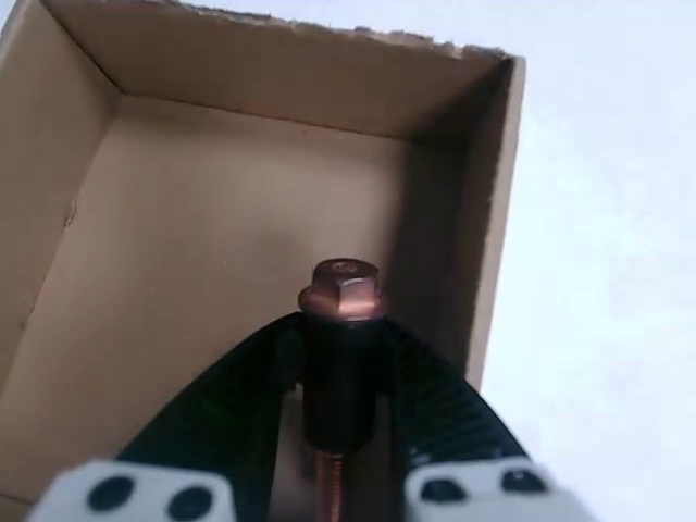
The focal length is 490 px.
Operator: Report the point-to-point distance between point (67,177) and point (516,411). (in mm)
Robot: 192 mm
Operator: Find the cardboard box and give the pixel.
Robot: (272,75)
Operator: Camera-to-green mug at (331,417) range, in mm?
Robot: I can't see the green mug here.
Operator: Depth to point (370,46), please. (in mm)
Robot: 160 mm
